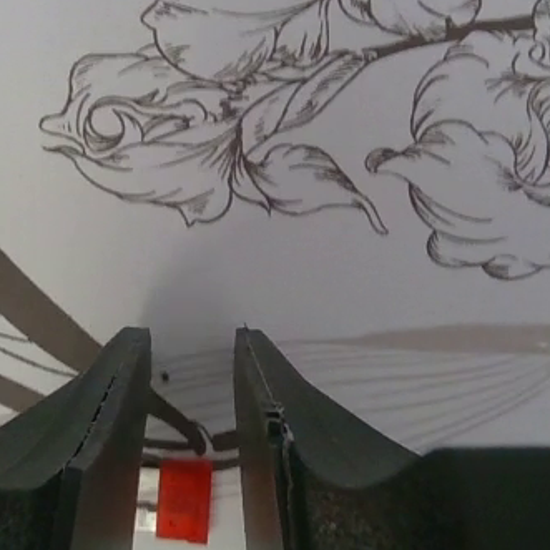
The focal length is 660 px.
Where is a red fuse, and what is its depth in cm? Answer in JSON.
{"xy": [183, 510], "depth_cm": 15.2}
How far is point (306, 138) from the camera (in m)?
0.16
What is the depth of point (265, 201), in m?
0.16
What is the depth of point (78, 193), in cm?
15.3
